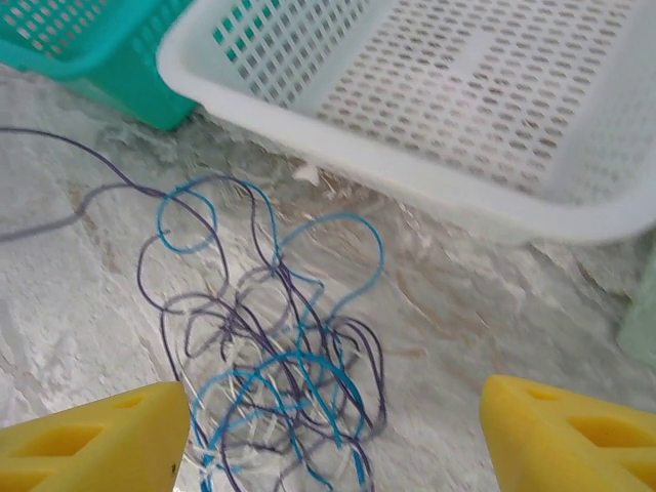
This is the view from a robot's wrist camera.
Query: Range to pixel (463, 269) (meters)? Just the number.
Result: 0.244
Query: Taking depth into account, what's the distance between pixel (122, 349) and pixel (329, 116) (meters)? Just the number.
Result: 0.228
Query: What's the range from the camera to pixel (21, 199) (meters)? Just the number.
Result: 0.367
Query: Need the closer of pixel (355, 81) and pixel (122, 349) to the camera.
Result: pixel (122, 349)
